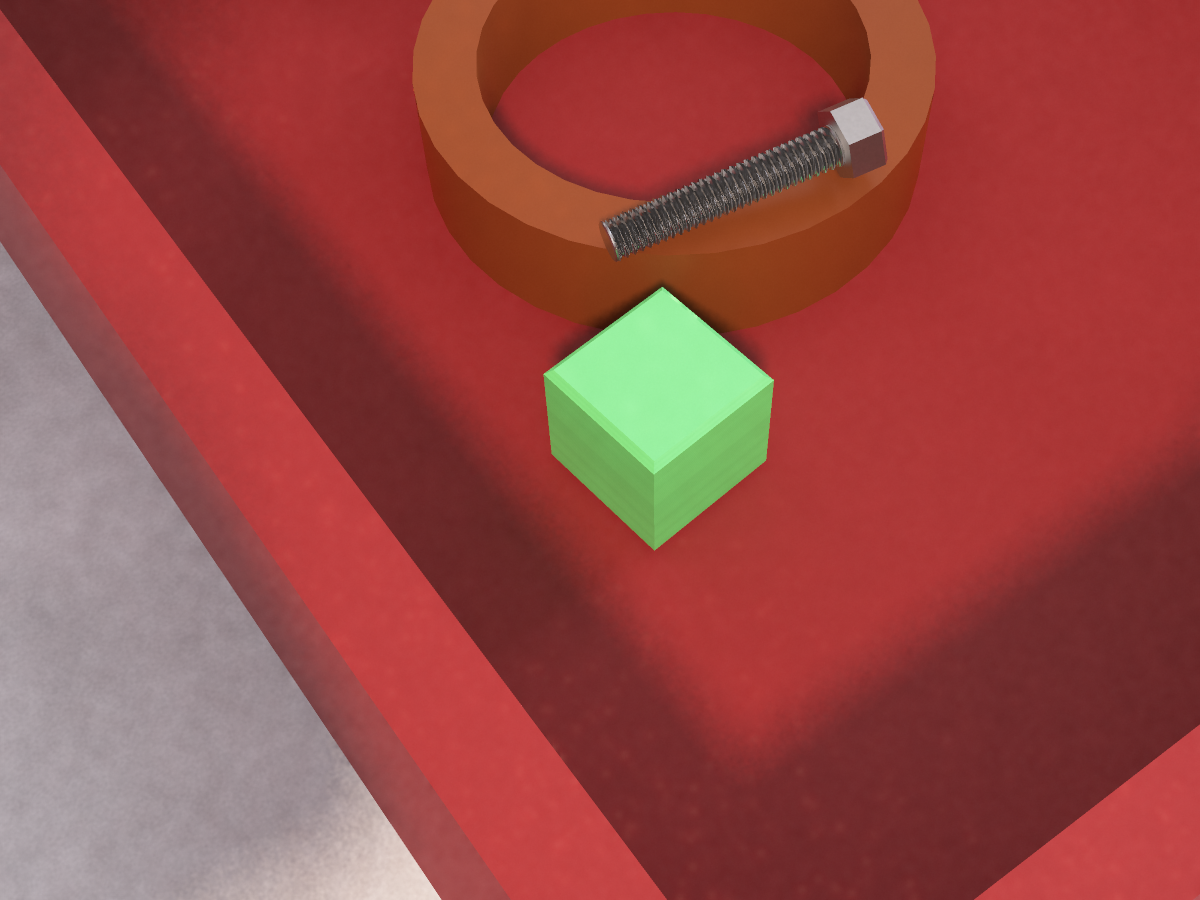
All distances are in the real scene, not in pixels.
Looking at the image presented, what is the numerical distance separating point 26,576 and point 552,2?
15.7 centimetres

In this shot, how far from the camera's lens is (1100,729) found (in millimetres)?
266

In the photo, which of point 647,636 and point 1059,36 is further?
point 1059,36

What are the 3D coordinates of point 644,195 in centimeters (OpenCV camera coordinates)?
(0.9, -5.1, 33.1)

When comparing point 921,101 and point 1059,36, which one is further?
point 1059,36

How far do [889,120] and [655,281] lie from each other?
0.179 ft

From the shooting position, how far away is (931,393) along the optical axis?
302 millimetres

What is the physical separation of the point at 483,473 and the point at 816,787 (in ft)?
0.267

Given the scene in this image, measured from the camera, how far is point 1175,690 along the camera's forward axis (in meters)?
0.269

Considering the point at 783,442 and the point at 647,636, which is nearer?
the point at 647,636

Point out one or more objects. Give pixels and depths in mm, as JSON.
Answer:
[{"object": "bolt", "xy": [755, 179], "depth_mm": 289}, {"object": "cube", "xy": [658, 416], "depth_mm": 269}]

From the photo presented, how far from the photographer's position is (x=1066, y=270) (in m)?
0.317

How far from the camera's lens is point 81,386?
313 mm

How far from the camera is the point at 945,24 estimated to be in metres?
0.354

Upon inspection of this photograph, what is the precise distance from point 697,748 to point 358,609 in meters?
0.085

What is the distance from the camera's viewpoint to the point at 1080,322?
12.20 inches

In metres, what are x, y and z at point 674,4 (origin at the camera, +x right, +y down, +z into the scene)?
(0.016, -0.096, 0.357)

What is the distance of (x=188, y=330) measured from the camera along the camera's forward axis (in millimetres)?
225
